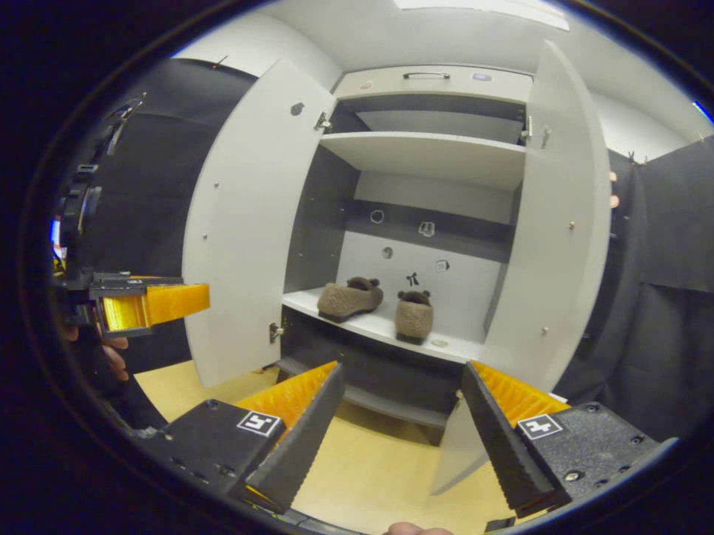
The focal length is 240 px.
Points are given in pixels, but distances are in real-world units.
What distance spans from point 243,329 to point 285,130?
0.477 meters

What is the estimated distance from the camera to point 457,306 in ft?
2.007

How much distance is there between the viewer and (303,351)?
0.648 m

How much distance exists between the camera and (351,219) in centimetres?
76.0

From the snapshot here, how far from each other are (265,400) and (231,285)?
1.264 feet

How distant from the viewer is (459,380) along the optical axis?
55.2 centimetres

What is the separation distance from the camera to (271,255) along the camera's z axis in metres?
0.501

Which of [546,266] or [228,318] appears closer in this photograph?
[546,266]

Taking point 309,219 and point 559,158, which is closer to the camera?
point 559,158

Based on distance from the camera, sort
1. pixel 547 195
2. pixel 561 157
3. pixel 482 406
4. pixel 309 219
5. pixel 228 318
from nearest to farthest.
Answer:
pixel 482 406
pixel 561 157
pixel 547 195
pixel 228 318
pixel 309 219

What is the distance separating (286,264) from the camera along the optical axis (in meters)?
0.552

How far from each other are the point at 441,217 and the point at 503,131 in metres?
0.333

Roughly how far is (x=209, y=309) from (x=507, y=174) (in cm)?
69.5

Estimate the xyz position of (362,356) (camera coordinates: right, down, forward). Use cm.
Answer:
(0.8, 29.9, 67.1)

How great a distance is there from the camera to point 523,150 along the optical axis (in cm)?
28.8

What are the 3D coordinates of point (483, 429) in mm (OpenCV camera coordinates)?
(56, 91, 78)

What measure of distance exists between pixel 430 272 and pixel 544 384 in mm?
544

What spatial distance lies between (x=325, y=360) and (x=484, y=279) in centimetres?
50.7

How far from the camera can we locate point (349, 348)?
710 mm

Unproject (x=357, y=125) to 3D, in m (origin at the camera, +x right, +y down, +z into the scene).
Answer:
(-0.023, -0.472, 0.588)

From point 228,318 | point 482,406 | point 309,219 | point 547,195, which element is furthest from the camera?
point 309,219

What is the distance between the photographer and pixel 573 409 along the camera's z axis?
0.048 m

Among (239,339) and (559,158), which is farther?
(239,339)
